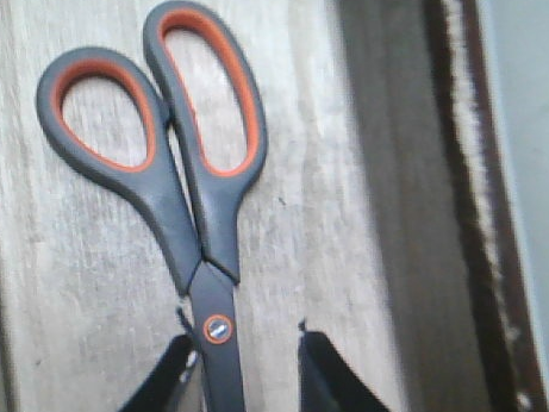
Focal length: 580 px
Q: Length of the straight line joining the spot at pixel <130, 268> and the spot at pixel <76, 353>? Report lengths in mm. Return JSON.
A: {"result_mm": 34}
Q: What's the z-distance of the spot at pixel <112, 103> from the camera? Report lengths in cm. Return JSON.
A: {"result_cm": 21.8}
